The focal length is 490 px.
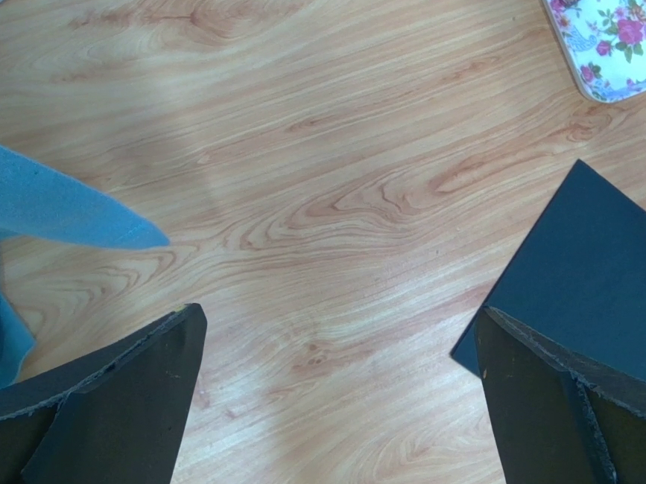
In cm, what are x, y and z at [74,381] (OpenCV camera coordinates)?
(-4.5, 2.5, 8.7)

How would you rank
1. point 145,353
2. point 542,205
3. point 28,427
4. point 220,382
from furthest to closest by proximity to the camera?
1. point 542,205
2. point 220,382
3. point 145,353
4. point 28,427

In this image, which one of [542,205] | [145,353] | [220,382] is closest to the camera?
[145,353]

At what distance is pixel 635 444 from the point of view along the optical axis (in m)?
0.067

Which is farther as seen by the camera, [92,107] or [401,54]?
[401,54]

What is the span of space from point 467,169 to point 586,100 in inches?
4.97

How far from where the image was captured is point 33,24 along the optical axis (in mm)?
371

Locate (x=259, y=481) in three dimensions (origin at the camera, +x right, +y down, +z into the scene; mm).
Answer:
(-47, 179, 357)

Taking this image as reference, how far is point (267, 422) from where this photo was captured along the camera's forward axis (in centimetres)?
36.1

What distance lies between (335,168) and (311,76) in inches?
3.01

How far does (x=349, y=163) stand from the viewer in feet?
1.261

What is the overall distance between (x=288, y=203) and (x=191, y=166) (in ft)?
0.257

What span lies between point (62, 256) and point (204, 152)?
0.128 metres

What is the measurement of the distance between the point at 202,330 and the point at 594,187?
37.7 cm

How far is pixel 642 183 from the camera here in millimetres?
406

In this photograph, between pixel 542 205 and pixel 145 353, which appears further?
pixel 542 205

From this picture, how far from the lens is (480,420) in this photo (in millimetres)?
375

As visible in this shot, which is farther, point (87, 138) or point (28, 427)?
point (87, 138)

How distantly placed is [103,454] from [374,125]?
33.9 centimetres

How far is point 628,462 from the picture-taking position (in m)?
0.068

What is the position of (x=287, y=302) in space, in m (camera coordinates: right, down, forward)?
(-0.027, 0.047, 0.370)

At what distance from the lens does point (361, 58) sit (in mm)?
393

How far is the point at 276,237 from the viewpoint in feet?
1.227
